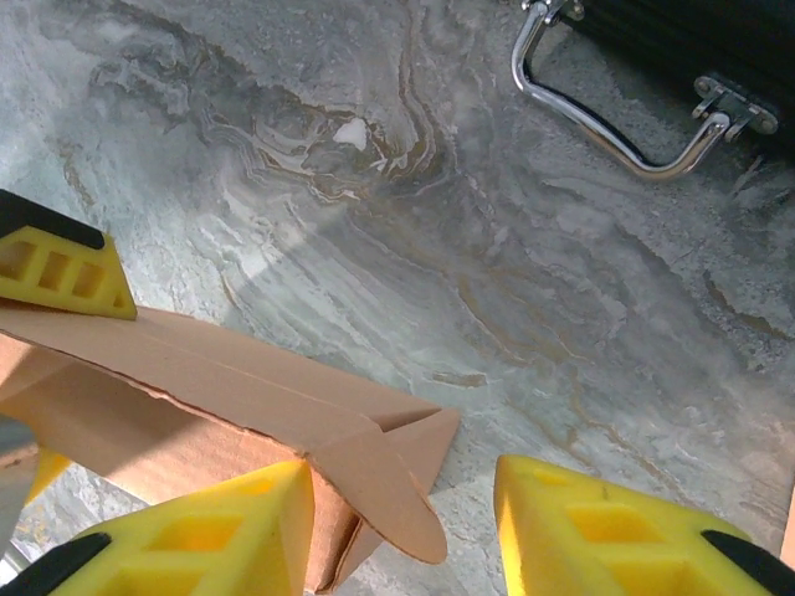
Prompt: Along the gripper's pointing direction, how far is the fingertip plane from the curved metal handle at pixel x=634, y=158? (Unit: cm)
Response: That'd be 15.0 centimeters.

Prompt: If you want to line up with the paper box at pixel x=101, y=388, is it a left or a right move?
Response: left

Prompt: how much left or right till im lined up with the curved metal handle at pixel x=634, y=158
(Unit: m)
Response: 0.103 meters right.

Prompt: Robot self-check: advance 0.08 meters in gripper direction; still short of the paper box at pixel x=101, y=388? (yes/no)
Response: No.

